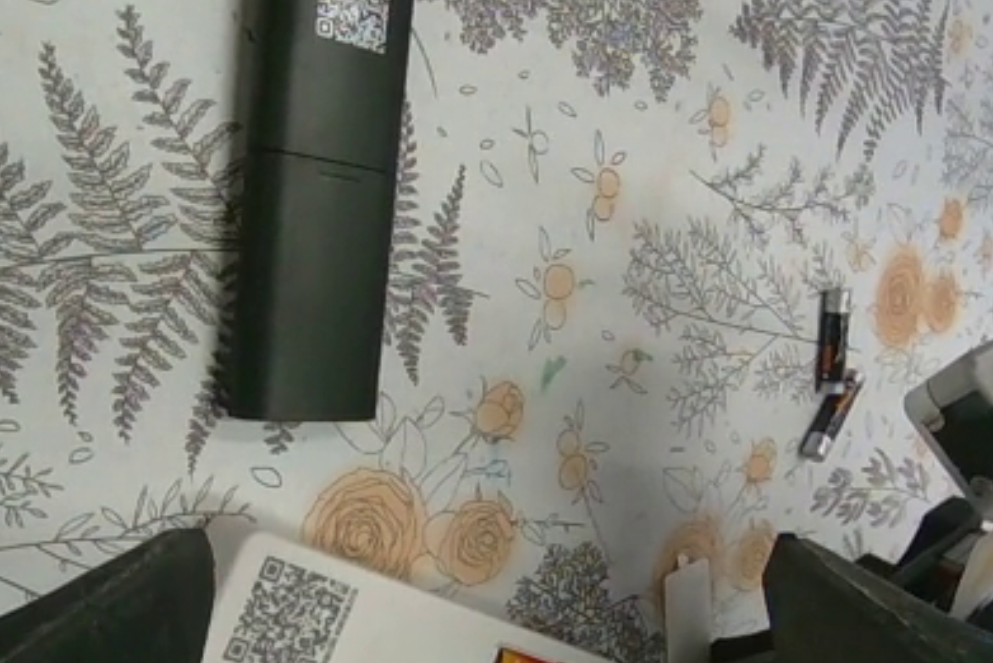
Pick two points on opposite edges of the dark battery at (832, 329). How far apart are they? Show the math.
Actual span ≈ 4.2 cm
Opposite edges: (829, 392), (835, 289)
Apparent span = √((835 - 829)² + (392 - 289)²) = 103 px
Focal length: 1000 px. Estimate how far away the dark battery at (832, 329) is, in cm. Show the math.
Distance from the camera = focal length · actual span / apparent span = 1000 · 4.2 / 103 = 40.8 cm
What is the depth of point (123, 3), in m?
0.209
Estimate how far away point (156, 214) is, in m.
0.220
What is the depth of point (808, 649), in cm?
13.2
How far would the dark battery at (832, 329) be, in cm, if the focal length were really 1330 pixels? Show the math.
Distance from the camera = focal length · actual span / apparent span = 1330 · 4.2 / 103 = 54.2 cm
